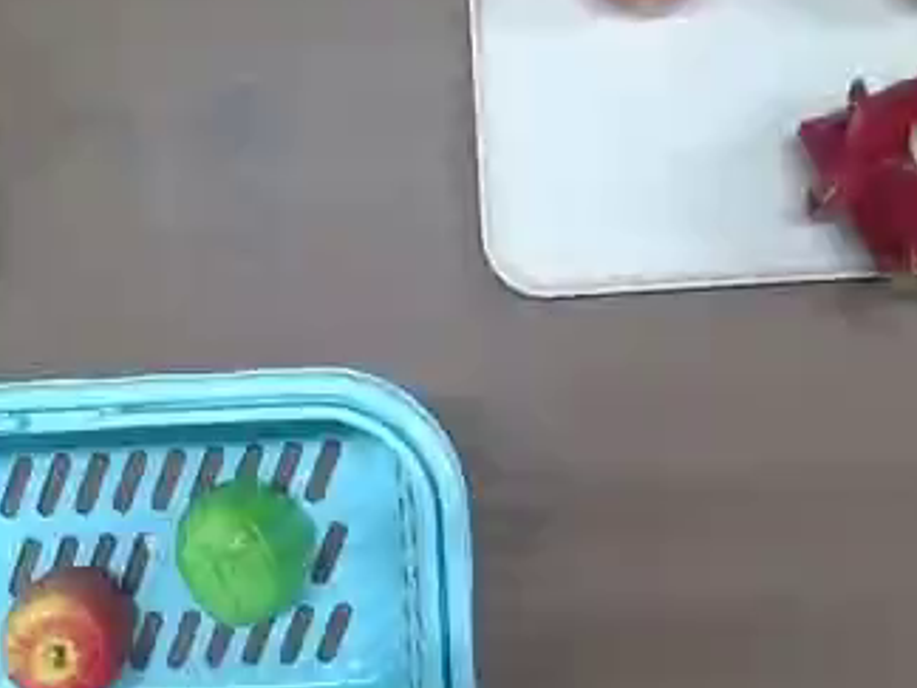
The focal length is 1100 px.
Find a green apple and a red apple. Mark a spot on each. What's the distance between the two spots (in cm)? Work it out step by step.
Green apple: at (244, 553), depth ≈ 55.6 cm
Red apple: at (66, 638), depth ≈ 57.1 cm
Gap across the image ≈ 10.6 cm
Depth gap = 57.1 − 55.6 = 1.5 cm
Total distance = √(gap across the image² + depth gap²) = √(10.6² + 1.5²) = 10.7 cm
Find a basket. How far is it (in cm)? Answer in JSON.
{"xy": [440, 621], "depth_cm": 44.6}
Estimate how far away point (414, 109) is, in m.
0.582
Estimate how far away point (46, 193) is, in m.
0.594
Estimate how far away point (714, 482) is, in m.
0.611
